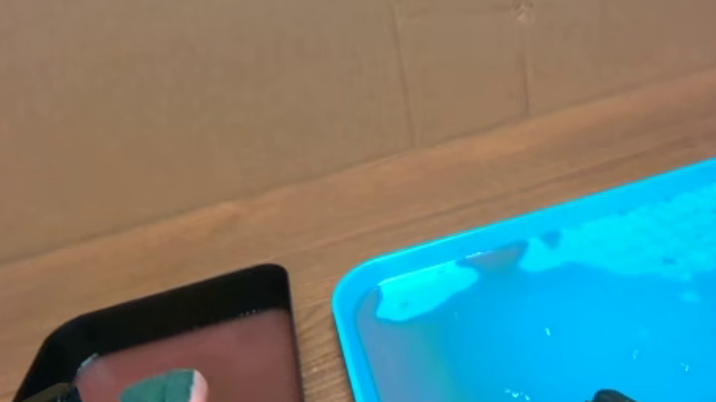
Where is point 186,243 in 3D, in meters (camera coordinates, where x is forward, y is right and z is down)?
(0.545, -0.185, 0.046)

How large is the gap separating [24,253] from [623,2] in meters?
0.777

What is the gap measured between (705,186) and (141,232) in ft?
1.869

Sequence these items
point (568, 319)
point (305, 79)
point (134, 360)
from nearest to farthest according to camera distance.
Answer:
point (568, 319) < point (134, 360) < point (305, 79)

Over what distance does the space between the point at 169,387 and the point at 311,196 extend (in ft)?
1.017

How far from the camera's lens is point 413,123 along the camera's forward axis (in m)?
0.629

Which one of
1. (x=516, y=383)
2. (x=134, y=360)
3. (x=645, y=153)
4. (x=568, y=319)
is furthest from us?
(x=645, y=153)

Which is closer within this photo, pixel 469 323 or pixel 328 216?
pixel 469 323

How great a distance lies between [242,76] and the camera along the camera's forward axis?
0.575 meters

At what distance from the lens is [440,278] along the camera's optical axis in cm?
39.5

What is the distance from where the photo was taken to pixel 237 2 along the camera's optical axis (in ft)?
1.790

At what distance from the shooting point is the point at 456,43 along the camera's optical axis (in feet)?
1.975

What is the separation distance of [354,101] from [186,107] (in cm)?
19.1

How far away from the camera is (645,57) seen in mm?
648

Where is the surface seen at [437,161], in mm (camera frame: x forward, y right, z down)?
(593, 90, -44)

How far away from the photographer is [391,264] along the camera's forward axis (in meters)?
0.407

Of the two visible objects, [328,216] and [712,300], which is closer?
[712,300]

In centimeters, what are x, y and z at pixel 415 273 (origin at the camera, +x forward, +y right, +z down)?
(40.7, 4.5, 5.8)

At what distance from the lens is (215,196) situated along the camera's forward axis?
2.039 ft

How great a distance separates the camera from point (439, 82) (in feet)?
2.022

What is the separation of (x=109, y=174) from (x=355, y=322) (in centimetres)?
38.4

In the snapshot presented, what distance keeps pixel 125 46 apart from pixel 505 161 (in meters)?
0.423

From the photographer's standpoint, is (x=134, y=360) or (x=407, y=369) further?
(x=134, y=360)
